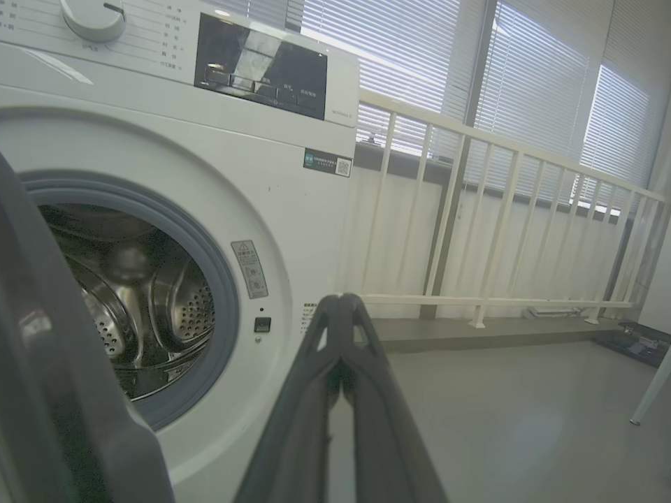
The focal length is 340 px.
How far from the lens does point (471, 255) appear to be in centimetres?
153.6

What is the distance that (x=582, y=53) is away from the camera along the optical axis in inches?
64.84

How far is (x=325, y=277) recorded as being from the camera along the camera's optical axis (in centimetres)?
46.3

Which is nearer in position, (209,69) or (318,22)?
(209,69)

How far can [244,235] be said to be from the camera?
42.0 centimetres

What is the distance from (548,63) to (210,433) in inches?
78.74

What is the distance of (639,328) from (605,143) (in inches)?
40.82

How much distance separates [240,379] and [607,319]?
2234 millimetres

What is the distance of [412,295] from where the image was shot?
1511mm

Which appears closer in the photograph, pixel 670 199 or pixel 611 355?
pixel 611 355

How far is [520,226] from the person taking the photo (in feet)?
5.199

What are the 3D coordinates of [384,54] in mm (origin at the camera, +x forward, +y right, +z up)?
(1290, 186, 755)

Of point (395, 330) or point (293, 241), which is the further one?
point (395, 330)

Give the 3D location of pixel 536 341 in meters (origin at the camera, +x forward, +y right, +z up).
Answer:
(1.623, 0.967, -0.439)

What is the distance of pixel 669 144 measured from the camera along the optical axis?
201.8 centimetres

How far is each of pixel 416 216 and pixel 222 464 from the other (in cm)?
119.6

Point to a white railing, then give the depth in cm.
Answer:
[495, 230], 153.3 cm

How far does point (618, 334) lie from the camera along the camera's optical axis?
1742 mm
